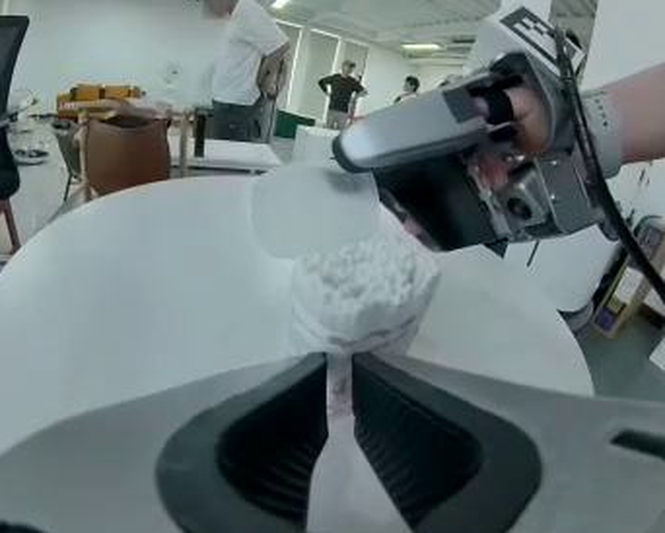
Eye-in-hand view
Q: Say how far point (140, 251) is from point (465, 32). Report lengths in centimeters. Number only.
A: 552
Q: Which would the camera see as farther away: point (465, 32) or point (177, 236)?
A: point (465, 32)
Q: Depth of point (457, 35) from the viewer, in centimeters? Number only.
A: 369
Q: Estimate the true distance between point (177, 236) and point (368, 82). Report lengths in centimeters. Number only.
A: 514
